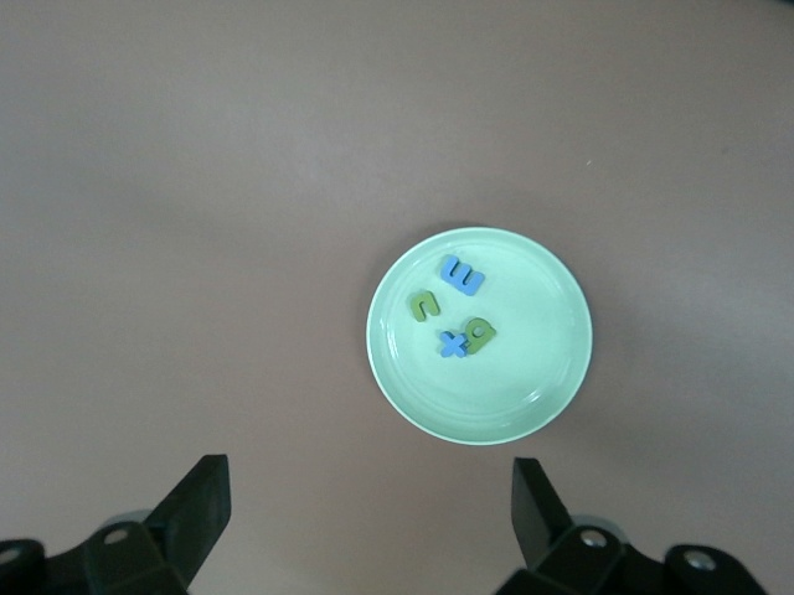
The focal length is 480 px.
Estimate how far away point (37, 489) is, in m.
0.557
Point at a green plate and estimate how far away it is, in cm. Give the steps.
Location: (491, 396)
Opposite edges: (366, 336), (591, 336)
Size in pixels = 591 - 366 = 225 px
True size: about 20.0 cm
Depth = focal length * true size / size in pixels = 480 * 20.0 / 225 = 42.7 cm
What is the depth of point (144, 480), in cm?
53.5
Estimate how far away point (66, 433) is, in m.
0.540
